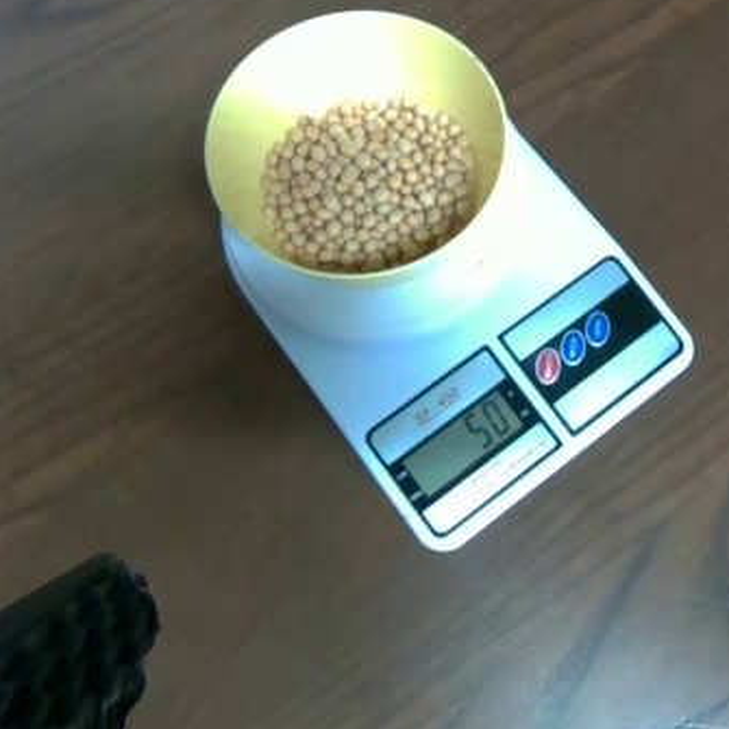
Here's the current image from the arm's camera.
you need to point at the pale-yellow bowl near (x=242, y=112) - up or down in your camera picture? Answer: up
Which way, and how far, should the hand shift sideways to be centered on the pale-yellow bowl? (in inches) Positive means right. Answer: -3.4
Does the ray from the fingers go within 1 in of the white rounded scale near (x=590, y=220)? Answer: no
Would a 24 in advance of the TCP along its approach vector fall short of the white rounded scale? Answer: no
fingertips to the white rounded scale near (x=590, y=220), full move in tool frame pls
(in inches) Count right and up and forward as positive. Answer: 2.6, -0.9, 10.0
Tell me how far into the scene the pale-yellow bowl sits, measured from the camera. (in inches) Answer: 11.5
